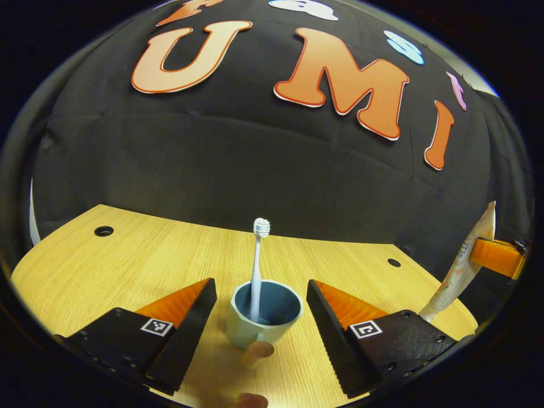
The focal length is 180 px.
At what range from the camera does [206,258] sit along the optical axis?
366mm

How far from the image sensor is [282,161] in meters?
0.45

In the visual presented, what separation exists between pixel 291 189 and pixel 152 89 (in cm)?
50.1

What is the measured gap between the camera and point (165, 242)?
37.8 cm

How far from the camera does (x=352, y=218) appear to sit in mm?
561

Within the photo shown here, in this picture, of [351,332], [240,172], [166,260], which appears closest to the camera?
[351,332]

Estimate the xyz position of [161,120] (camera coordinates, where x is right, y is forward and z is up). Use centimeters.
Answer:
(-27.3, 34.9, 24.1)

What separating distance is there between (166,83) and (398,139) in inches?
27.09

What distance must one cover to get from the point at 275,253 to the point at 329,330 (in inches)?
14.92

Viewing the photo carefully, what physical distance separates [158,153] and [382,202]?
0.71 m

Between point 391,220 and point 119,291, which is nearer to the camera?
point 119,291

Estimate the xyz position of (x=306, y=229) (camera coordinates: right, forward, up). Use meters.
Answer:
(0.110, 0.557, -0.090)

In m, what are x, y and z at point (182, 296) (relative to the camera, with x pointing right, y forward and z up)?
(-0.064, 0.102, -0.076)

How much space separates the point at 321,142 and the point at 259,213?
0.28 m

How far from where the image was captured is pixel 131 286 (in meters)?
0.21

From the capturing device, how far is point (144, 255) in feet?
1.00

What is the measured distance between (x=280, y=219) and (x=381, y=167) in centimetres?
36.8

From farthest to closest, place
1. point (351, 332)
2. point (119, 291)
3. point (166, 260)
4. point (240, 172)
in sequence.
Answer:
point (240, 172)
point (166, 260)
point (119, 291)
point (351, 332)

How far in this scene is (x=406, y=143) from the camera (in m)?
0.45

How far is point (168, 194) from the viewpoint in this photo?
0.44 m

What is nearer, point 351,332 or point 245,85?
point 351,332

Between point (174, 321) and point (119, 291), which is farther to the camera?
point (119, 291)

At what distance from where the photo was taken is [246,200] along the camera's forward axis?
1.596 feet
